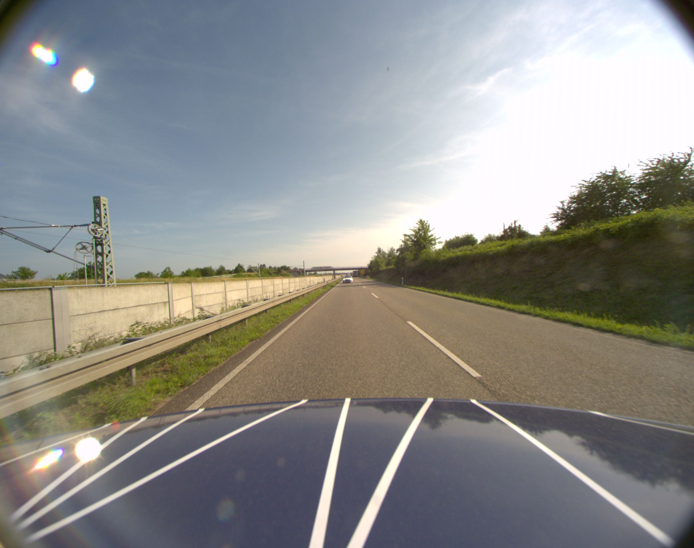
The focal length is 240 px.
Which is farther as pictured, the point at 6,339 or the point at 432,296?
the point at 432,296

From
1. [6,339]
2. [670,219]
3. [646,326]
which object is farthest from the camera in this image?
[670,219]

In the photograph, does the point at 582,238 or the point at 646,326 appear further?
the point at 582,238

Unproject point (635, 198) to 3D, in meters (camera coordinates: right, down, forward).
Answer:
(31.32, -8.52, 26.56)

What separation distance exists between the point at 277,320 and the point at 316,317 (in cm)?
155

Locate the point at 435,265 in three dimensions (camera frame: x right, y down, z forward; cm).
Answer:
(1038, -132, 2908)

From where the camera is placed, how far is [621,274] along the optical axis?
9.12 meters

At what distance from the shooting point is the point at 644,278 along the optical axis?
327 inches

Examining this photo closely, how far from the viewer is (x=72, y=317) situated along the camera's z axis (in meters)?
8.80

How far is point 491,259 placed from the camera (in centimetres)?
2016

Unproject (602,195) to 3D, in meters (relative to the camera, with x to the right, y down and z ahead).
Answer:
(29.28, -9.39, 28.09)

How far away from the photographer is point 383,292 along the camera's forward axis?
2066 centimetres

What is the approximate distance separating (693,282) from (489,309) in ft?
17.1

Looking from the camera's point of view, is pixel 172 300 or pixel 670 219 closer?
pixel 670 219

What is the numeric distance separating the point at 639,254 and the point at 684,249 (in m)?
1.18

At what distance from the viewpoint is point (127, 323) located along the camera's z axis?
10896 millimetres

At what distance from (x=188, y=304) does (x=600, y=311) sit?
2170cm

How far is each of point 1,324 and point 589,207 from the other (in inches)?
1795

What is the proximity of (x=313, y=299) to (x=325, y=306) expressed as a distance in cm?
320

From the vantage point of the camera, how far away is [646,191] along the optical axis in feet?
81.7

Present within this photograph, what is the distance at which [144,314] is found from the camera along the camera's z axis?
38.7 feet

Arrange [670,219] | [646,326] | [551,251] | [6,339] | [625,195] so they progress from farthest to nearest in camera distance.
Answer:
[625,195]
[551,251]
[670,219]
[6,339]
[646,326]

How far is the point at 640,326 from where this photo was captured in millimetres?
6844
